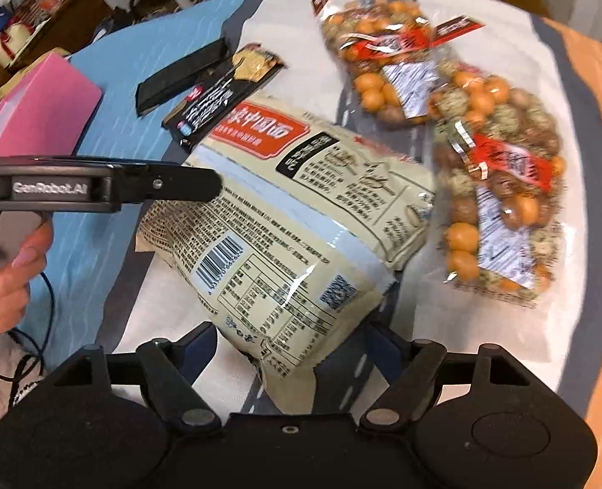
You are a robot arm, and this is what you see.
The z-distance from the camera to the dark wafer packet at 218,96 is 24 cm.
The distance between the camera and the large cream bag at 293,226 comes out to 14 cm.
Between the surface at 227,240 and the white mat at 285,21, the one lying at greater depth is the white mat at 285,21.
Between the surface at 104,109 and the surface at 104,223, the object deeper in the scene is the surface at 104,109.
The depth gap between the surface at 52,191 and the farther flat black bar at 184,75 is 18 cm.
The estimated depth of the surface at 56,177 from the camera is 9 cm.
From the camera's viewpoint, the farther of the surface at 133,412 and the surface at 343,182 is the surface at 343,182.
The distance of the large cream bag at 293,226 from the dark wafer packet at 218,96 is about 17 cm.
